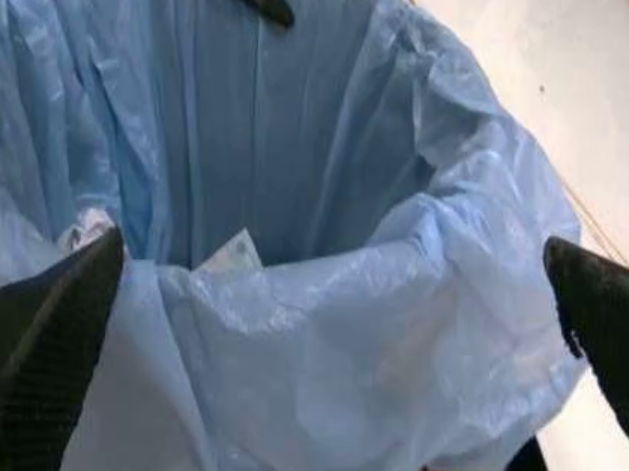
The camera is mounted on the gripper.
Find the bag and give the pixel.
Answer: (x=300, y=174)
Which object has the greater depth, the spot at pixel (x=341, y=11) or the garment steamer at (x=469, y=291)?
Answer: I can't answer that: there isn't a garment steamer in the photo.
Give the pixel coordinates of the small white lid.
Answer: I don't see a small white lid.
